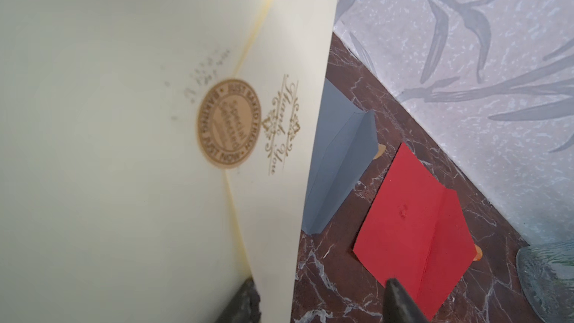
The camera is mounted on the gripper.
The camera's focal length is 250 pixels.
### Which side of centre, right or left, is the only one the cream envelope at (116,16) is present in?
Left

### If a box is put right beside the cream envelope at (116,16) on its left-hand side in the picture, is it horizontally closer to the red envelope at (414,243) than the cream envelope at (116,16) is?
No

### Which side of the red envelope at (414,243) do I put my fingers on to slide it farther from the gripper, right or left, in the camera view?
Left

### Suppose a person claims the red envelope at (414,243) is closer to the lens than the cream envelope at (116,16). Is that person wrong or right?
Wrong

